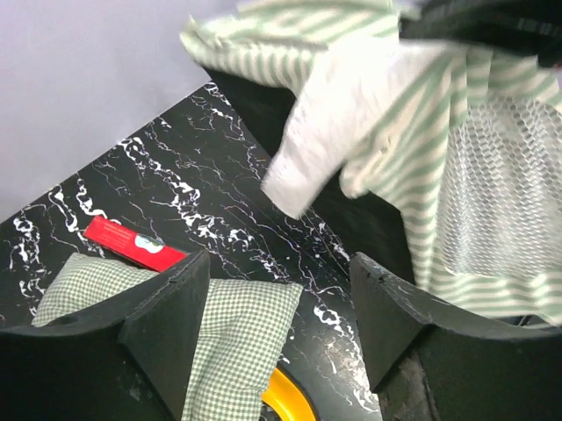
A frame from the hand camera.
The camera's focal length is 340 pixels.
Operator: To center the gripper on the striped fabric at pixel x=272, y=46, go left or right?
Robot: left
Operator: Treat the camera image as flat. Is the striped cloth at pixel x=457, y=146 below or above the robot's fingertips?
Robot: above
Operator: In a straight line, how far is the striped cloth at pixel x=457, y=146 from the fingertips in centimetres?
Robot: 21 centimetres
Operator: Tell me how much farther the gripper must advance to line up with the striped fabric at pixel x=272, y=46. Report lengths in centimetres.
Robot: 28 centimetres
